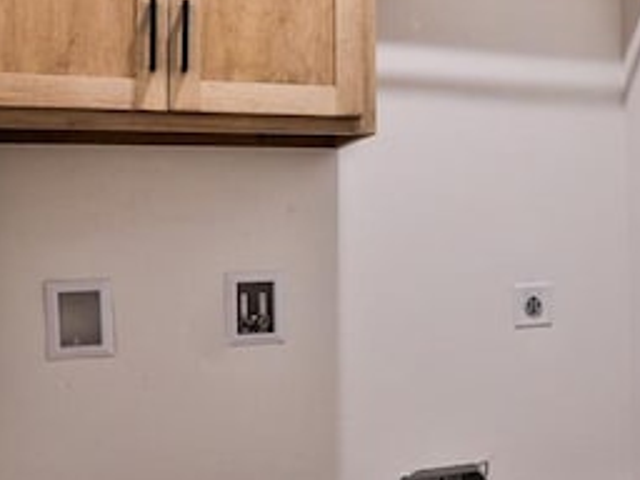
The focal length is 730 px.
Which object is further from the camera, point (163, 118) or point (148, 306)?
point (148, 306)

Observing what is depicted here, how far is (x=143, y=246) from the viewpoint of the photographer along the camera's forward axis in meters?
1.76

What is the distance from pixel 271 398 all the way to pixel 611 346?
0.96m

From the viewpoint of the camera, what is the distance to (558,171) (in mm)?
1958

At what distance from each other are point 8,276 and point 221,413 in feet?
1.85

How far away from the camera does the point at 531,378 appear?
1.96 meters

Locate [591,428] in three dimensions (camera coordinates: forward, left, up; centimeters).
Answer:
(200, -77, -53)

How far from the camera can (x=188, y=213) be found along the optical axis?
177cm

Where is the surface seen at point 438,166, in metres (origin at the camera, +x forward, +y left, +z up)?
(1.89, -0.32, 0.20)

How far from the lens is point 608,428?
6.60 ft

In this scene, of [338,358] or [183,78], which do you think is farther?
[338,358]

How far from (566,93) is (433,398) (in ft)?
3.01

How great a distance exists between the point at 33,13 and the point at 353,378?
1086mm

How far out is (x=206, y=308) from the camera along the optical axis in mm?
1790

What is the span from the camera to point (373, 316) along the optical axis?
6.12 ft

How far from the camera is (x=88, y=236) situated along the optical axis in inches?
68.3

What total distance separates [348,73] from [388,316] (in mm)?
699

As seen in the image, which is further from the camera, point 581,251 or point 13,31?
point 581,251

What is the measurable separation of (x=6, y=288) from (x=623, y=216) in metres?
1.59

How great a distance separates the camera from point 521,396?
1.95m

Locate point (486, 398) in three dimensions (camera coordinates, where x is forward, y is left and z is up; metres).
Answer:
(1.94, -0.45, -0.42)
